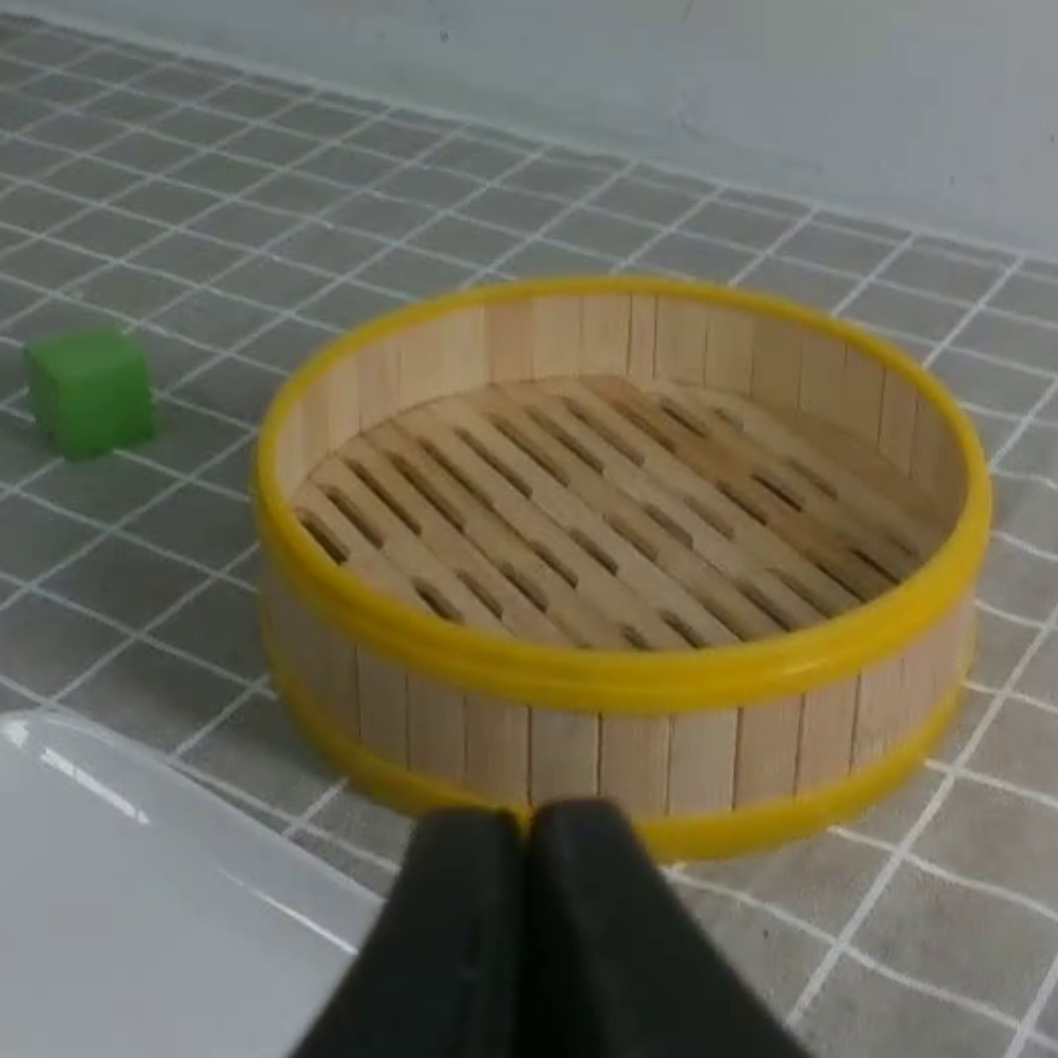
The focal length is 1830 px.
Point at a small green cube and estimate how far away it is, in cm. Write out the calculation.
Location: (88, 388)
Opposite edges: (76, 331), (107, 455)
Size in the image = √((107 − 76)² + (455 − 331)²) = 128 px
Real size ≈ 4.7 cm
Depth = focal length × real size ÷ size in the image = 1830 × 4.7 ÷ 128 = 67.2 cm
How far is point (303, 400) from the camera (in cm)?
58.8
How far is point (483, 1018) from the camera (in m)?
0.088
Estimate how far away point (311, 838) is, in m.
0.514
